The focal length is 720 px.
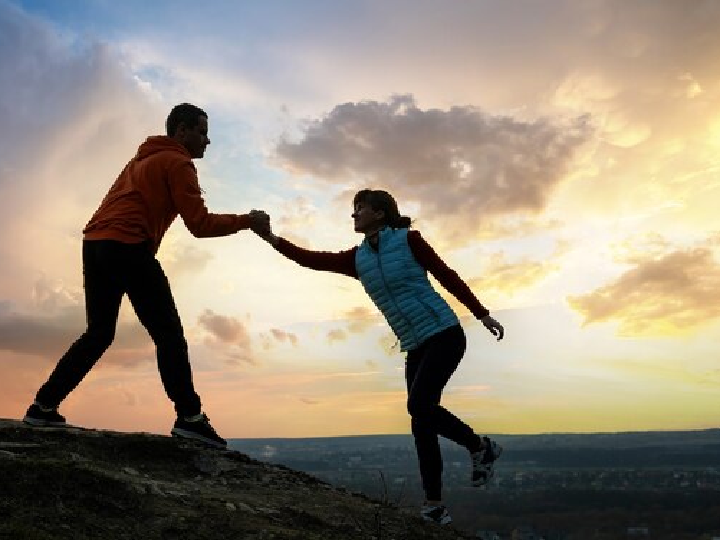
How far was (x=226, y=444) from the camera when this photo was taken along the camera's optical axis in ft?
20.4

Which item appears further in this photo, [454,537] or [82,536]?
[454,537]

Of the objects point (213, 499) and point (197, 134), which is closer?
point (213, 499)

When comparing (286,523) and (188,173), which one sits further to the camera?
(188,173)

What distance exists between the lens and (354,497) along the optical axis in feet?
19.2

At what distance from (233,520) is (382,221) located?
2.59 meters

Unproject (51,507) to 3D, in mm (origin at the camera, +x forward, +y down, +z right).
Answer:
(3750, 1265, -1643)

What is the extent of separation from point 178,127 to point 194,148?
220 mm

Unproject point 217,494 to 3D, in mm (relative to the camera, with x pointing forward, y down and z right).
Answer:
(4833, 1525, -965)

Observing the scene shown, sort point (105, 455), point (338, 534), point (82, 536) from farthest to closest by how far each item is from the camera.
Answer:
point (105, 455) → point (338, 534) → point (82, 536)

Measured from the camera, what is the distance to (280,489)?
553 centimetres

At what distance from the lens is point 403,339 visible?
5.60m

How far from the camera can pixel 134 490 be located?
14.0 feet

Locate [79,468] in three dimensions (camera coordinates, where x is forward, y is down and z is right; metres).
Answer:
(4.29, 1.21, -1.70)

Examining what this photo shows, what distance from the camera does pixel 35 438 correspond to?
5.36 meters

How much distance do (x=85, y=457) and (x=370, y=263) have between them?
8.39 ft

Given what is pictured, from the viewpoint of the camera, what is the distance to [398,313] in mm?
5543

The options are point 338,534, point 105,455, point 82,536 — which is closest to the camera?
point 82,536

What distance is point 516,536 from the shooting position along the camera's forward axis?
78.8m

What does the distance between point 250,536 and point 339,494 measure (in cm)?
192

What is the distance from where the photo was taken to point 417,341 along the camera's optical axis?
5.49 metres

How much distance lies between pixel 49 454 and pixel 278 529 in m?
1.85

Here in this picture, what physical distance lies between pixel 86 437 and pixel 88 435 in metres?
0.05
